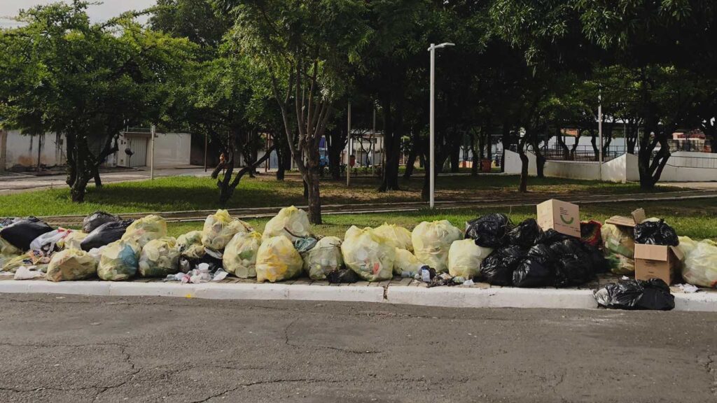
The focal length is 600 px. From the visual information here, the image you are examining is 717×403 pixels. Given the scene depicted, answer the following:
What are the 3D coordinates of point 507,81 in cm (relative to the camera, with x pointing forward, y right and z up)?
(1784, 442, 357)

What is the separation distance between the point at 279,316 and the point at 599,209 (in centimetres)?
1043

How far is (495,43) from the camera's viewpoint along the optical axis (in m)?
15.6

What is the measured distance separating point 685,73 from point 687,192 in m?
4.19

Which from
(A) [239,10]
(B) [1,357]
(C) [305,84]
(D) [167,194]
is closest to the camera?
(B) [1,357]

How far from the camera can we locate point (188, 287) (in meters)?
6.40

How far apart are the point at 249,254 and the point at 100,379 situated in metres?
3.09

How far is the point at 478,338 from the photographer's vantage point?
15.6ft

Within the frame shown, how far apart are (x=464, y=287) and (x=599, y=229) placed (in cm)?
198

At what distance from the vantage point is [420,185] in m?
24.0

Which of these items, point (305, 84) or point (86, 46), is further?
point (86, 46)

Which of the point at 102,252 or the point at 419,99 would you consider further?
the point at 419,99

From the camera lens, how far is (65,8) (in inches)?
590

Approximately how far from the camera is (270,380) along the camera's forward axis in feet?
12.6

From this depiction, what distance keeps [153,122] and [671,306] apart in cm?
1369

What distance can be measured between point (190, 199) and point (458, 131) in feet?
45.3

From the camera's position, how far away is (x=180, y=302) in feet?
20.0

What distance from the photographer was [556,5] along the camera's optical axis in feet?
32.8

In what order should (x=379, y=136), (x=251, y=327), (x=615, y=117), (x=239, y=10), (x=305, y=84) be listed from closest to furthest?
(x=251, y=327) < (x=239, y=10) < (x=305, y=84) < (x=615, y=117) < (x=379, y=136)

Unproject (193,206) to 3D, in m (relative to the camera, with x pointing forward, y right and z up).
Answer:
(15.16, -4.16, -0.11)

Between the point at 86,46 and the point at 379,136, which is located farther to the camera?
the point at 379,136

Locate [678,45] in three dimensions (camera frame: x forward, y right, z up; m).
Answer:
(11.54, 6.15, 3.00)

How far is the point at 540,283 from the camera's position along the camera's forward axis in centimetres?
612
